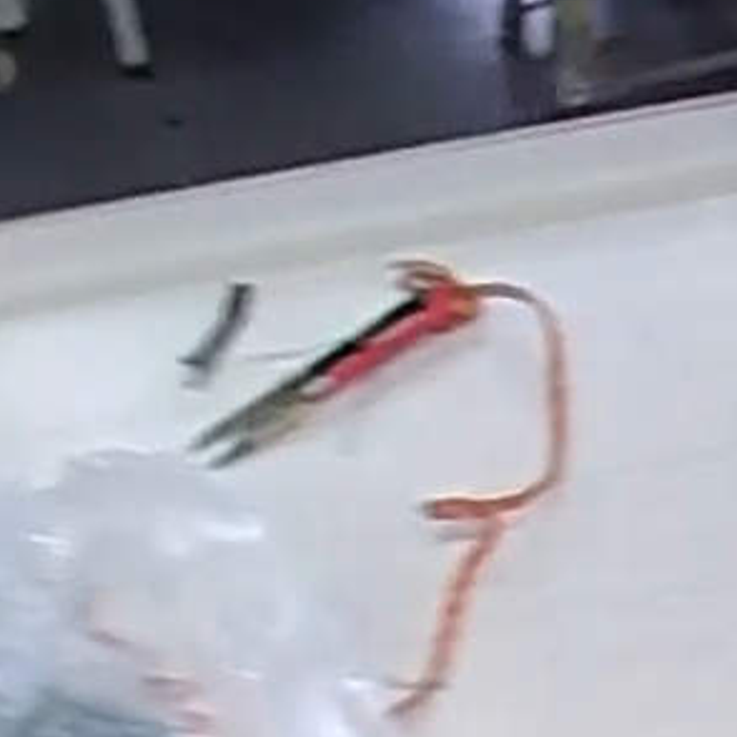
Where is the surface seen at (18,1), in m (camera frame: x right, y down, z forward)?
(-0.521, -0.550, 2.706)

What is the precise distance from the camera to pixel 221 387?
2.022 ft

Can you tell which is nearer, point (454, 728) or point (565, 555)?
point (454, 728)

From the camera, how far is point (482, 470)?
0.57m

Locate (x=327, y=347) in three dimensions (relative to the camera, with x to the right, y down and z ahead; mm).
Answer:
(-14, -7, 625)

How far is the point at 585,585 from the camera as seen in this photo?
1.678 ft

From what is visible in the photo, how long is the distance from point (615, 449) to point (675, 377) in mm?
40

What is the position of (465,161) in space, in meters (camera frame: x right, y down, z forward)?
(0.037, -0.080, 0.680)

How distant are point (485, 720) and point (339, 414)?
6.12 inches

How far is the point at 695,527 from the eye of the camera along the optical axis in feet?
1.71

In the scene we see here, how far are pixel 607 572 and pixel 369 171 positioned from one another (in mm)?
227

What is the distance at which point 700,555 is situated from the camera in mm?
512

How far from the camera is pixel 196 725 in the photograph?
42.2 cm

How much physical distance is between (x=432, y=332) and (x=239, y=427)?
7.5 centimetres

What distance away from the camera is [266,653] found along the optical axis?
0.46 metres

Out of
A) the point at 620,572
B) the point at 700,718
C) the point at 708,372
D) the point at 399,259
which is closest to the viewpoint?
the point at 700,718

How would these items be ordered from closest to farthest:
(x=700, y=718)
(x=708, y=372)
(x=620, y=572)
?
(x=700, y=718) → (x=620, y=572) → (x=708, y=372)

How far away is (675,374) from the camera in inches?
22.72

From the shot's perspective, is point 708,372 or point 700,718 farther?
point 708,372

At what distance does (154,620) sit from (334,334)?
0.20 meters

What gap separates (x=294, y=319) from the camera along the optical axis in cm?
64.1

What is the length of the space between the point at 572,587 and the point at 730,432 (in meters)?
0.08

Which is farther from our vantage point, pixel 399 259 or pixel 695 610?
pixel 399 259
